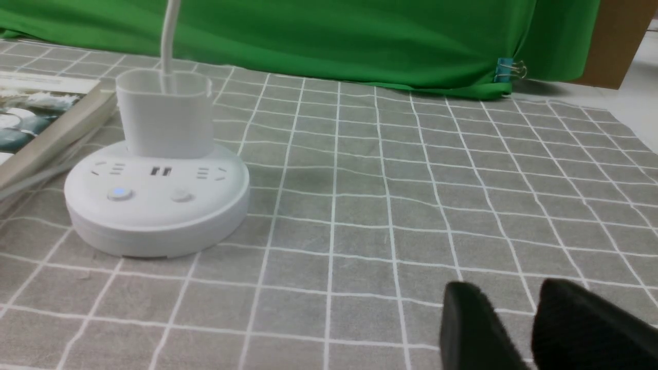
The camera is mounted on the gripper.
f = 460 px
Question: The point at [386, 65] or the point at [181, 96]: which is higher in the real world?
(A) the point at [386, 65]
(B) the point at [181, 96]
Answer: B

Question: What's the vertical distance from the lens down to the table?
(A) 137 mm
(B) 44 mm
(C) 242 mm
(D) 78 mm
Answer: C

